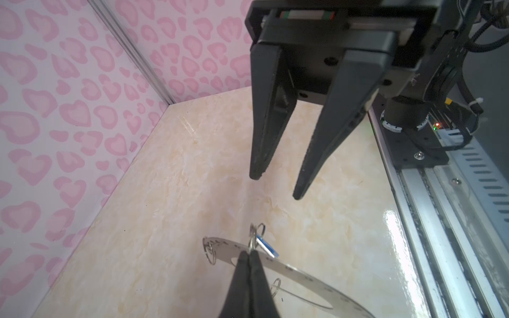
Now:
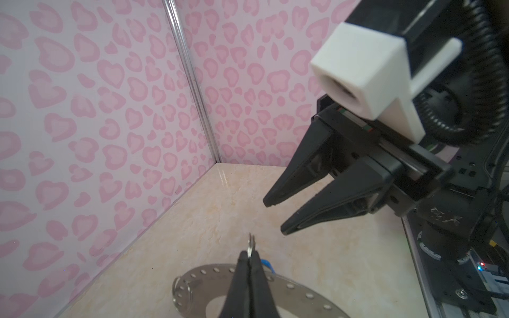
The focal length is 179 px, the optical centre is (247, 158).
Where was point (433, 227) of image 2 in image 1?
[396, 99]
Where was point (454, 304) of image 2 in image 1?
[412, 167]
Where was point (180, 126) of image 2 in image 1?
[101, 67]
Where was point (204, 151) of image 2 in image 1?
[150, 95]
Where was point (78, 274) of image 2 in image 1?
[46, 261]
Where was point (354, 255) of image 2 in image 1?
hidden
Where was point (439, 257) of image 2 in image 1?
[400, 130]
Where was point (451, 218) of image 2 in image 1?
[416, 79]
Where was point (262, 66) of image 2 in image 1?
out of view
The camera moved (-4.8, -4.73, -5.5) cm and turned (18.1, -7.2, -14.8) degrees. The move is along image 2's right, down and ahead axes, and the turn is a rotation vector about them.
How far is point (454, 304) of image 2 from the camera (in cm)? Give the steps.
In image 1: (412, 167)
Lens distortion: small, but non-square pixels can throw off triangulation
Estimated depth ≈ 28.4 cm
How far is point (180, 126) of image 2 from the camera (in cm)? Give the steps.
In image 1: (101, 67)
Lens distortion: small, but non-square pixels can throw off triangulation
Estimated depth ≈ 75.7 cm
